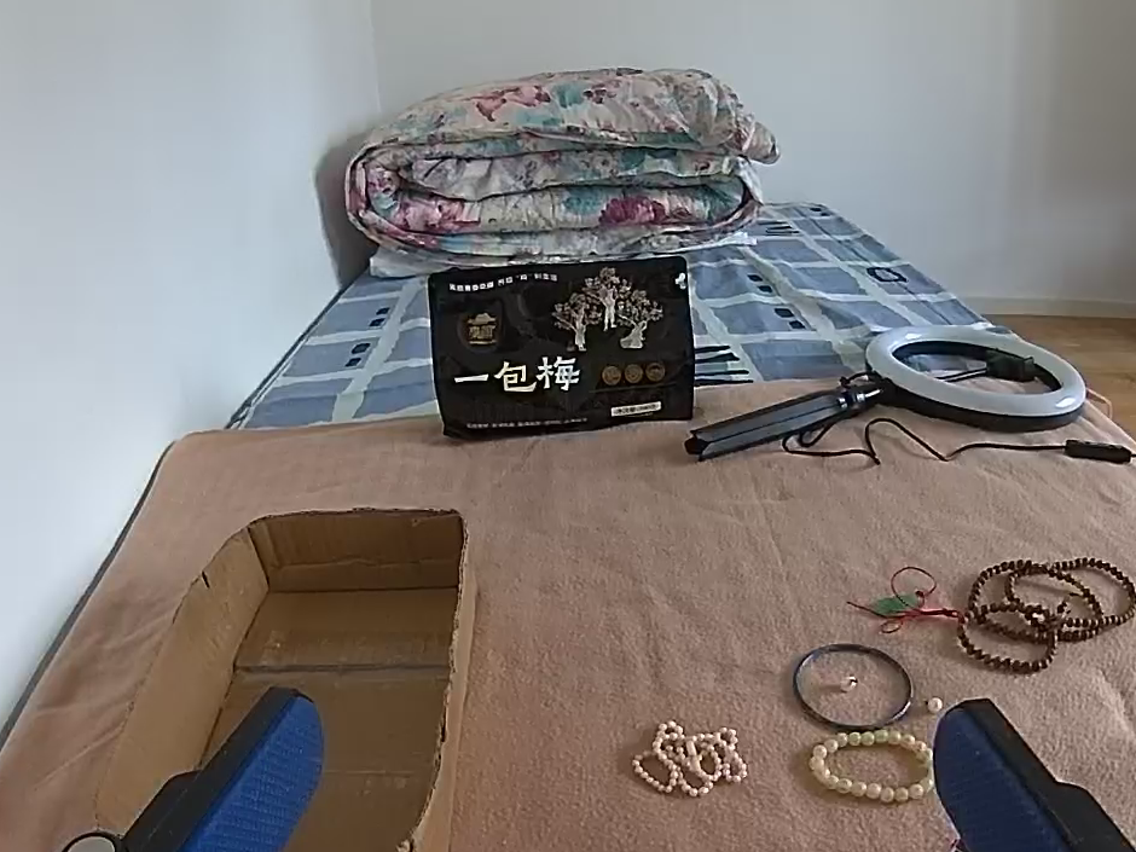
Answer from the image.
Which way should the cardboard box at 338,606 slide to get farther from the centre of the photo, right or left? left
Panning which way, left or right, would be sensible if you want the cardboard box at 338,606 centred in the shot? left
